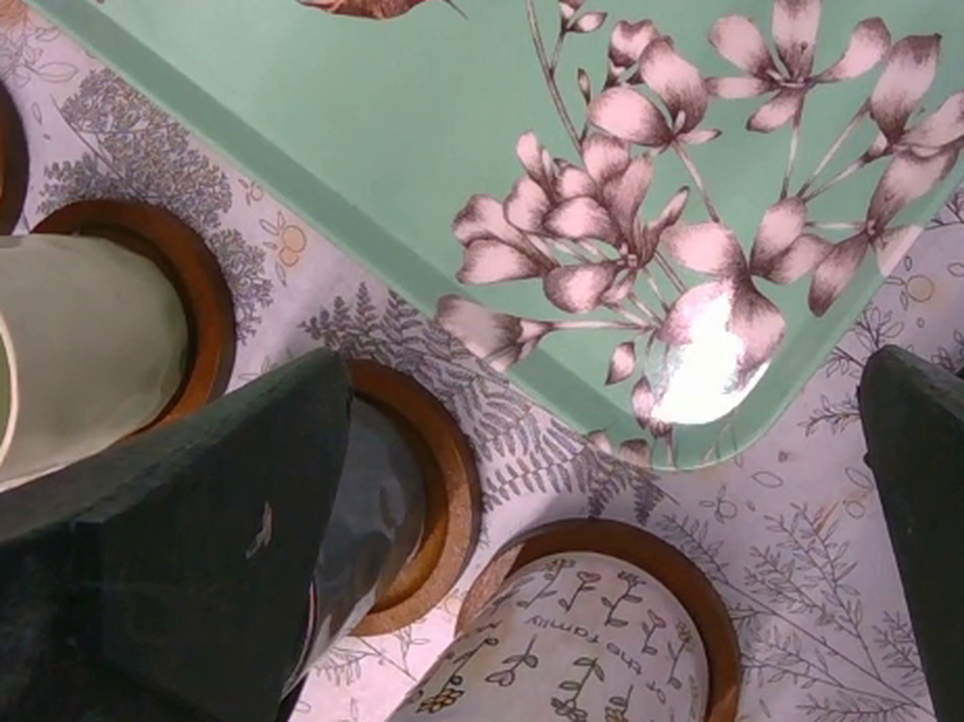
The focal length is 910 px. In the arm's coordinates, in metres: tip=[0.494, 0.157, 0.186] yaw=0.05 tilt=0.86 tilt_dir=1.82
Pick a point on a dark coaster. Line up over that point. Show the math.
Dark coaster: pixel (610, 537)
Spot straight below the gripper: (723, 287)
Gap right in the picture ≈ -0.042 m
Gap up in the picture ≈ -0.093 m
Picture right, in the arm's axes = (cos(yaw), sin(yaw)) = (cos(0.05), sin(0.05)) = (0.999, 0.050)
Picture up, in the arm's axes = (-sin(yaw), cos(yaw)) = (-0.050, 0.999)
Move = gap right · picture right + gap up · picture up = -0.042 · (0.999, 0.050) + (-0.093) · (-0.050, 0.999) = (-0.037, -0.095) m
New position = tip + move = (0.494, 0.157) + (-0.037, -0.095) = (0.457, 0.062) m
Length of the move = √((-0.037)² + (-0.095)²) = 0.102 m
Lined up before moving (within 0.02 m)? 0.102 ≥ 0.02, so no
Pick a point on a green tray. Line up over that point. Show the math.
Green tray: pixel (654, 266)
Spot straight below the gripper: (723, 287)
Gap right in the picture ≈ -0.025 m
Gap up in the picture ≈ 0.007 m
Picture right, in the arm's axes = (cos(yaw), sin(yaw)) = (cos(0.05), sin(0.05)) = (0.999, 0.050)
Picture up, in the arm's axes = (-sin(yaw), cos(yaw)) = (-0.050, 0.999)
Move = gap right · picture right + gap up · picture up = -0.025 · (0.999, 0.050) + 0.007 · (-0.050, 0.999) = (-0.025, 0.006) m
New position = tip + move = (0.494, 0.157) + (-0.025, 0.006) = (0.469, 0.163) m
Length of the move = √((-0.025)² + 0.006²) = 0.026 m
Lined up before moving (within 0.02 m)? 0.026 ≥ 0.02, so no
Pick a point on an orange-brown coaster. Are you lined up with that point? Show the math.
Orange-brown coaster: pixel (382, 384)
Spot straight below the gripper: (723, 287)
Gap right in the picture ≈ -0.131 m
Gap up in the picture ≈ -0.039 m
Picture right, in the arm's axes = (cos(yaw), sin(yaw)) = (cos(0.05), sin(0.05)) = (0.999, 0.050)
Picture up, in the arm's axes = (-sin(yaw), cos(yaw)) = (-0.050, 0.999)
Move = gap right · picture right + gap up · picture up = -0.131 · (0.999, 0.050) + (-0.039) · (-0.050, 0.999) = (-0.129, -0.046) m
New position = tip + move = (0.494, 0.157) + (-0.129, -0.046) = (0.365, 0.111) m
Length of the move = √((-0.129)² + (-0.046)²) = 0.137 m
Lined up (within 0.02 m)? 0.137 ≥ 0.02, so no
